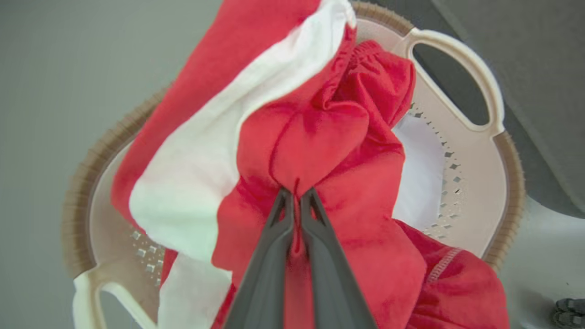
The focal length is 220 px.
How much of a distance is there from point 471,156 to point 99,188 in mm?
299

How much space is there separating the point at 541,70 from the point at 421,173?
0.506 ft

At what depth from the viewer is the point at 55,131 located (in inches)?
10.70

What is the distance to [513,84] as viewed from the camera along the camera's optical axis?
23.8cm

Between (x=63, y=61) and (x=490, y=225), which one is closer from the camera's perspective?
(x=490, y=225)

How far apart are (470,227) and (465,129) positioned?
3.51 inches

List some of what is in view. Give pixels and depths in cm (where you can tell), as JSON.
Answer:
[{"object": "basket", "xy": [512, 182], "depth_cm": 17.5}, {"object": "red clothing", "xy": [329, 137]}]

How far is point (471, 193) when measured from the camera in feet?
0.67

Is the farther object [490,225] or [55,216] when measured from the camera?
[55,216]

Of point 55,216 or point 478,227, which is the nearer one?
point 478,227

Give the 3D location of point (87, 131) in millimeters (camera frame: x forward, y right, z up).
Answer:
(280, -266, 55)

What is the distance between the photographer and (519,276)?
1.037 ft

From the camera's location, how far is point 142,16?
32.6 centimetres

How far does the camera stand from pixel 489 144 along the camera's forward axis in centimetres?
19.0

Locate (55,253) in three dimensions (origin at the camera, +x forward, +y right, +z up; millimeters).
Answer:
(245, -276, -93)

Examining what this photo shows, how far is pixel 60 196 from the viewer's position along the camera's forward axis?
0.26 metres

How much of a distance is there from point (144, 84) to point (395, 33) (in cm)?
31.7

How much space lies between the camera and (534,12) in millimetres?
194
